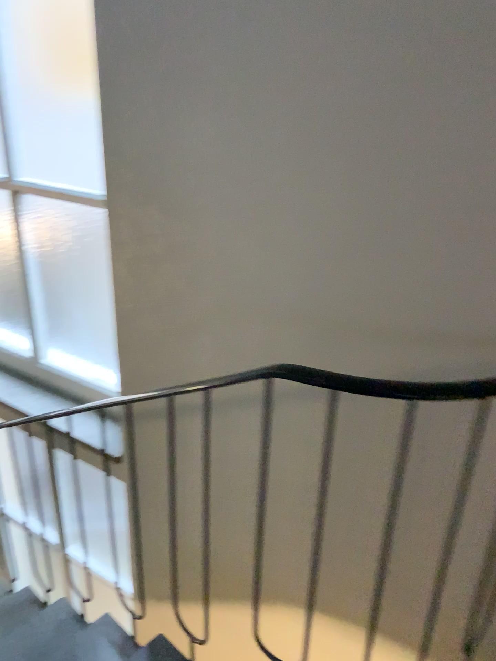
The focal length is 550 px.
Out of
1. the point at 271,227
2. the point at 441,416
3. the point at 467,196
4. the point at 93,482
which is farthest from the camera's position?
the point at 93,482

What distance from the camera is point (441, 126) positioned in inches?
45.3

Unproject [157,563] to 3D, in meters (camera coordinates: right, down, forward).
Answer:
(-0.37, 0.99, 2.27)

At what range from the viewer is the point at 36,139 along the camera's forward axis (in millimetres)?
2285

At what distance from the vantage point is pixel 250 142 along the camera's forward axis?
1416 millimetres

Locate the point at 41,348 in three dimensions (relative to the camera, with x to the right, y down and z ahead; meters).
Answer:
(-1.03, 0.13, 2.76)

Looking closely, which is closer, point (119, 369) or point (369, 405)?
point (369, 405)

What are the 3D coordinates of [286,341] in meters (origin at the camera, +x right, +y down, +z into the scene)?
(0.11, 0.05, 1.56)

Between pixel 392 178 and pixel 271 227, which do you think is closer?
pixel 392 178

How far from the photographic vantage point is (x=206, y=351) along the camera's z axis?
1.74 m

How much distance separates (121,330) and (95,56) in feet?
2.87

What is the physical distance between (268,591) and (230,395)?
0.76m

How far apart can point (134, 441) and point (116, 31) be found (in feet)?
4.54

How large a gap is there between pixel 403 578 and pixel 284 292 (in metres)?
0.89

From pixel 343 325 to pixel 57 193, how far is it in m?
1.44

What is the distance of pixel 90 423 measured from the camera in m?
2.48

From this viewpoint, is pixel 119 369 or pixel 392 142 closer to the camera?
pixel 392 142

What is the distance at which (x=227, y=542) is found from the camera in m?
2.00

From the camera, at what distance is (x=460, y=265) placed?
4.01 ft

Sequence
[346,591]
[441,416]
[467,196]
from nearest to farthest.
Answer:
[467,196] < [441,416] < [346,591]

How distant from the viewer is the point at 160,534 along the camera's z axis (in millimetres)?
2184

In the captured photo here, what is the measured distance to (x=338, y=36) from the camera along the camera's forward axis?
3.96 feet

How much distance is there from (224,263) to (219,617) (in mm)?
1408
